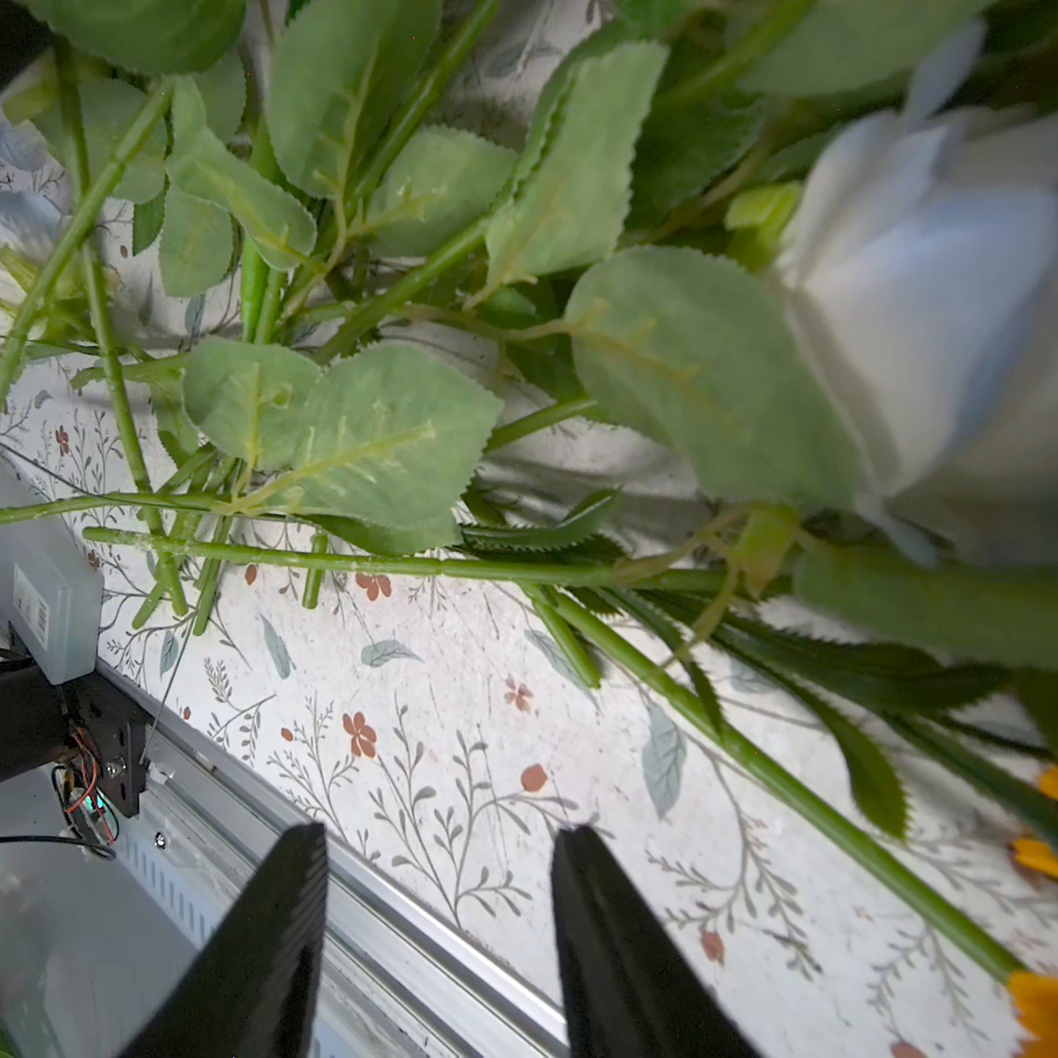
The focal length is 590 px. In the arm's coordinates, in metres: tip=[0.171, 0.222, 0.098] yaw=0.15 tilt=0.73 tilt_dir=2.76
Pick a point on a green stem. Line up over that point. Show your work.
Green stem: at (796, 795)
Spot straight below the gripper: (637, 688)
Offset right in the picture: about 0.038 m
Offset up in the picture: about -0.017 m
Picture right, in the arm's axes = (cos(yaw), sin(yaw)) = (cos(0.15), sin(0.15)) = (0.989, 0.149)
Picture up, in the arm's axes = (-sin(yaw), cos(yaw)) = (-0.149, 0.989)
Move = offset right * picture right + offset up * picture up = 0.038 * (0.989, 0.149) + (-0.017) * (-0.149, 0.989) = (0.040, -0.011) m
New position = tip + move = (0.171, 0.222) + (0.040, -0.011) = (0.211, 0.211) m
Distance to move = sqrt(0.040^2 + (-0.011)^2) = 0.041 m
Lined up before moving (within 0.02 m)? 0.041 >= 0.02, so no
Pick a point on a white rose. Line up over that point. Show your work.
White rose: at (1043, 266)
Spot straight below the gripper: (637, 688)
Offset right in the picture: about 0.064 m
Offset up in the picture: about 0.080 m
Picture right, in the arm's axes = (cos(yaw), sin(yaw)) = (cos(0.15), sin(0.15)) = (0.989, 0.149)
Picture up, in the arm's axes = (-sin(yaw), cos(yaw)) = (-0.149, 0.989)
Move = offset right * picture right + offset up * picture up = 0.064 * (0.989, 0.149) + 0.080 * (-0.149, 0.989) = (0.051, 0.089) m
New position = tip + move = (0.171, 0.222) + (0.051, 0.089) = (0.222, 0.311) m
Distance to move = sqrt(0.051^2 + 0.089^2) = 0.103 m
Lined up before moving (within 0.02 m)? 0.103 >= 0.02, so no
